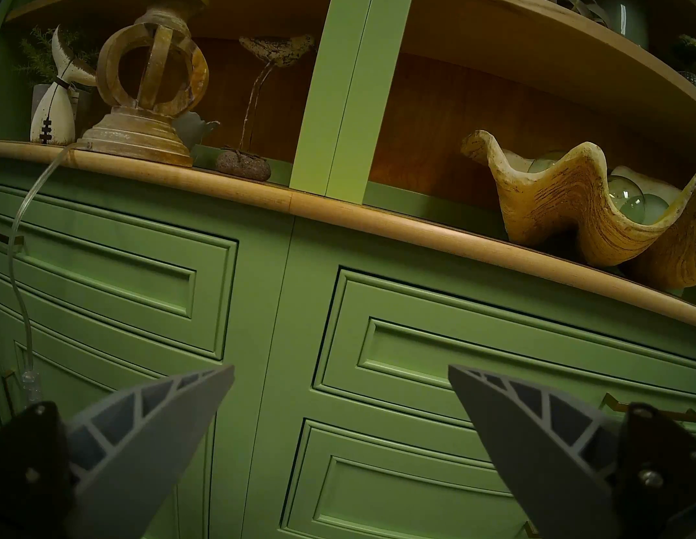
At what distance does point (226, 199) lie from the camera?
0.275 metres

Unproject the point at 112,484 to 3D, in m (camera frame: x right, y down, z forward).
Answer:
(-0.048, 0.044, 0.052)

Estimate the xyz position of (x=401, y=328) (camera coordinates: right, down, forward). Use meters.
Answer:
(0.053, 0.057, 0.306)

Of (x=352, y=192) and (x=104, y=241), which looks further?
(x=352, y=192)

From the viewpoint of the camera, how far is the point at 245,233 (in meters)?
0.302

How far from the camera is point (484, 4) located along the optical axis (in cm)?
39.1

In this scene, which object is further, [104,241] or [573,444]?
[104,241]

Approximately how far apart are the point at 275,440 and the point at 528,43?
0.693 meters

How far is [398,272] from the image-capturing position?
0.967 ft

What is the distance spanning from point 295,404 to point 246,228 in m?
0.197

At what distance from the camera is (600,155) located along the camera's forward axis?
33.7cm

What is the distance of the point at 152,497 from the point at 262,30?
2.372ft

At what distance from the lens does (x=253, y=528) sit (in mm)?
386

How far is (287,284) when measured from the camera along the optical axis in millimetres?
309

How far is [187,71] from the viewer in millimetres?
375

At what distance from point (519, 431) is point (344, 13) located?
1.579ft

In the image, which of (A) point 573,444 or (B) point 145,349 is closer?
(A) point 573,444

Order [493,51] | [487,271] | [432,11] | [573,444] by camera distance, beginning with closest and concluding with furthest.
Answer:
1. [573,444]
2. [487,271]
3. [432,11]
4. [493,51]

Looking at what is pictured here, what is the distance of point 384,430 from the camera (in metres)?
0.332

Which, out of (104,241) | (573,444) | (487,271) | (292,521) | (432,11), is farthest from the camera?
(432,11)

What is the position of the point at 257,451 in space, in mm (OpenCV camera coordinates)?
(-110, 219, 354)

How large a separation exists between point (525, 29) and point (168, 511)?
3.044ft

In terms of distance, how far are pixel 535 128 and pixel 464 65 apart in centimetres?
19.8
